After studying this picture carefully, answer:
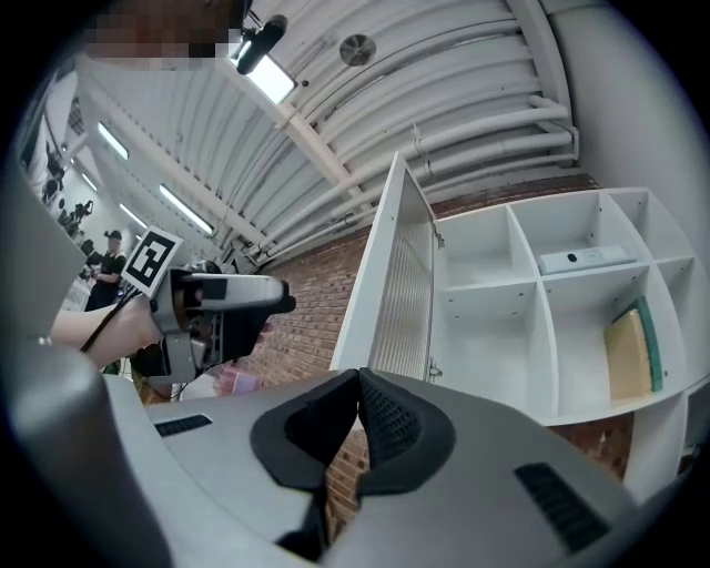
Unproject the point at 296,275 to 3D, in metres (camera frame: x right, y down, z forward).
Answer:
(-0.768, -0.084, 2.082)

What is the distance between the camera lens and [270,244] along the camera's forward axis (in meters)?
2.39

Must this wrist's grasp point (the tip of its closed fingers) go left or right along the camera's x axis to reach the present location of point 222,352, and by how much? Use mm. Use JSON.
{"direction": "left", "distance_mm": 141}

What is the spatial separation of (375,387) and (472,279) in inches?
30.22

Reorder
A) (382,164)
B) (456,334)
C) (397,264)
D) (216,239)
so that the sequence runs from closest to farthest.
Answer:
(397,264), (456,334), (382,164), (216,239)

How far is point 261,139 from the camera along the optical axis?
1397 mm

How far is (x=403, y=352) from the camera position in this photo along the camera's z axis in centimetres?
27.3

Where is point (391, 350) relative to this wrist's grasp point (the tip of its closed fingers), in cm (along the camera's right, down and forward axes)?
(5.8, 4.8, 13.0)

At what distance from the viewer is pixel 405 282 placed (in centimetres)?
31.7

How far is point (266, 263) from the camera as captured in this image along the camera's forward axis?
3.43 meters

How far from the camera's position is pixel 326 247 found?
6.597 feet

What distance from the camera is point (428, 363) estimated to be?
1.179 feet

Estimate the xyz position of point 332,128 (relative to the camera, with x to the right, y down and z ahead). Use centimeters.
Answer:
(-22.6, -143.4, 122.3)

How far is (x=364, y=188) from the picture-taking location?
1418 mm

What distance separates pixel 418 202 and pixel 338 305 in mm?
963

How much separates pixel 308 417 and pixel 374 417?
43mm

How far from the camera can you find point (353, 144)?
1335mm

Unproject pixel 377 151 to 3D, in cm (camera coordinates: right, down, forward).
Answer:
(19.9, -123.4, 133.8)

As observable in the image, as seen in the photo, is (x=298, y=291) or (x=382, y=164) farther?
(x=298, y=291)

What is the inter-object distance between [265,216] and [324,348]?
2.52 metres

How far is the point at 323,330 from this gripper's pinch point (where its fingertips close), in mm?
1189

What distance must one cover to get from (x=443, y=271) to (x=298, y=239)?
6.328ft

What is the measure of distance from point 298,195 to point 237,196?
49.00 inches

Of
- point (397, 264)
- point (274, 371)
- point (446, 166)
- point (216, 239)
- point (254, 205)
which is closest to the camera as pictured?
point (397, 264)

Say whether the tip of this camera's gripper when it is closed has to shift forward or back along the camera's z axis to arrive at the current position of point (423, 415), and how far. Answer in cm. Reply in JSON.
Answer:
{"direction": "back", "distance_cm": 5.4}

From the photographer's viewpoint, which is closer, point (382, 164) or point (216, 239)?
point (382, 164)

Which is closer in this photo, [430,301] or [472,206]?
[430,301]
